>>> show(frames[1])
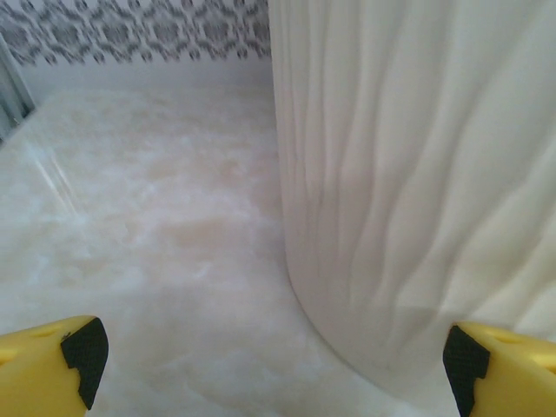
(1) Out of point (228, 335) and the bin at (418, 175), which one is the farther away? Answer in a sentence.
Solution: Point (228, 335) is the more distant one.
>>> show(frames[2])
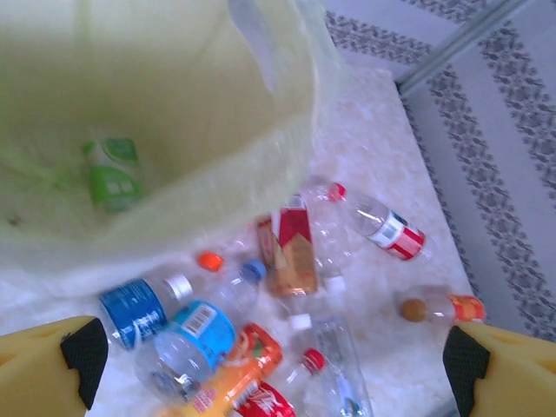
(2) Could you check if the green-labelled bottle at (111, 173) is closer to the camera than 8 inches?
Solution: No
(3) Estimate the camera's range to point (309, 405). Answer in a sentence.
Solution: The depth is 18.1 inches.
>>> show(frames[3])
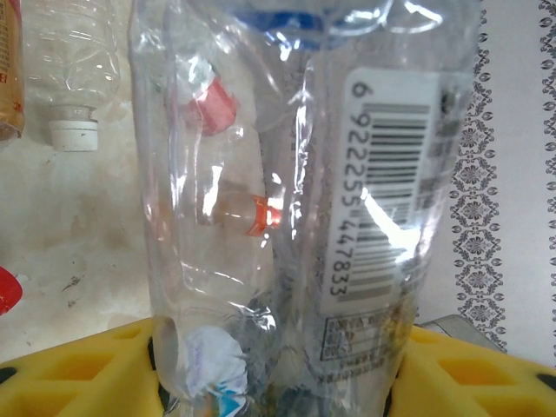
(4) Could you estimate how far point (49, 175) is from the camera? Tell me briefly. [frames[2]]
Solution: Roughly 15.1 inches.
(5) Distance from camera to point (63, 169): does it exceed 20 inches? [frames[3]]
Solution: No
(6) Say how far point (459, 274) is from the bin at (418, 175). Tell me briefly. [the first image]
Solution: About 1.4 inches.
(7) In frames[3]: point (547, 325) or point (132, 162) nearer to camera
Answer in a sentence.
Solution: Point (132, 162) is closer.
